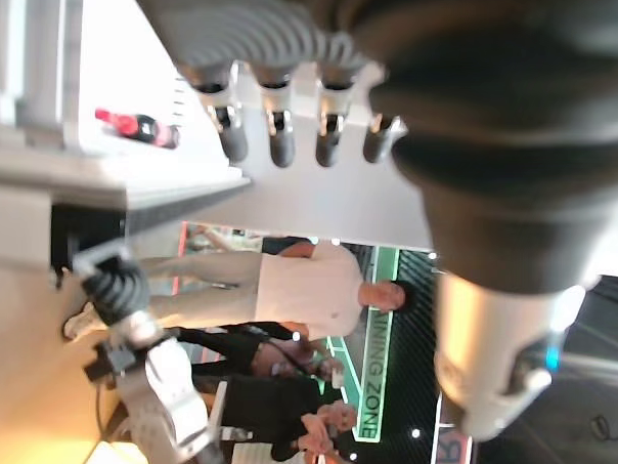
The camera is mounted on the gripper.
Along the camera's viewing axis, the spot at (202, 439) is 0.31m out.
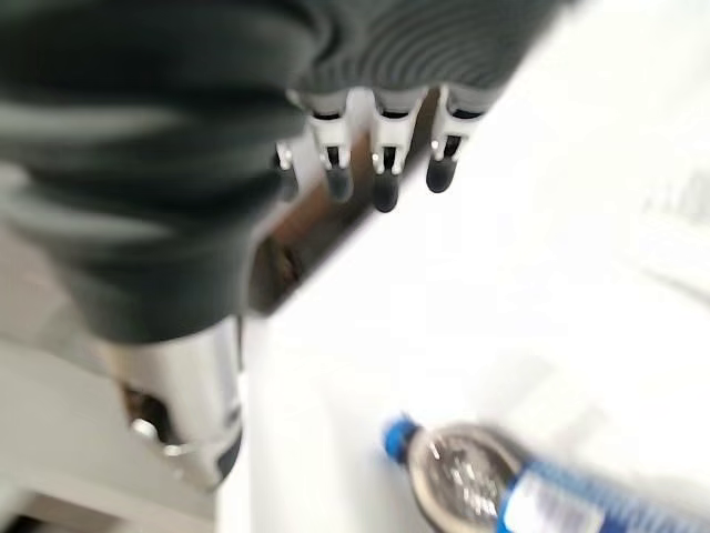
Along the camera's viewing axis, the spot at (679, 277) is 0.24m out.
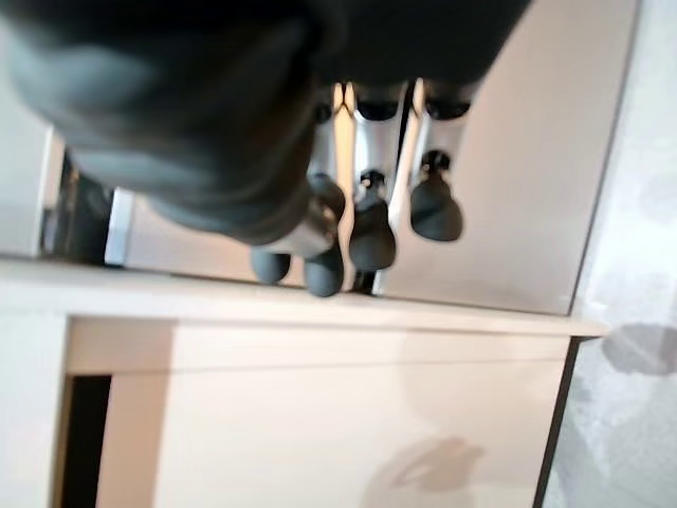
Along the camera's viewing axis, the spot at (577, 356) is 0.62m out.
